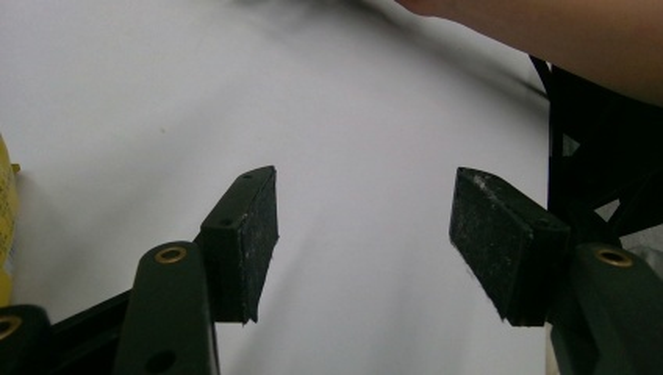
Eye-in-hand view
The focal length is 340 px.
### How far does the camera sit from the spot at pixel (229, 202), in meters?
Its depth is about 0.082 meters.

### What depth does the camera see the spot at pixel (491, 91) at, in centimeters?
33.6 centimeters from the camera.

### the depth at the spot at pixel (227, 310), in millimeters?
It's about 75 millimeters away.

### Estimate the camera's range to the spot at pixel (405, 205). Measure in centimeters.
The depth is 23.1 centimeters.

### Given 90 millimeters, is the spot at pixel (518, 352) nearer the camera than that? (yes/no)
no

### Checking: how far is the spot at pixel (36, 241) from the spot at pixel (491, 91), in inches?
About 14.5 inches, straight-line.

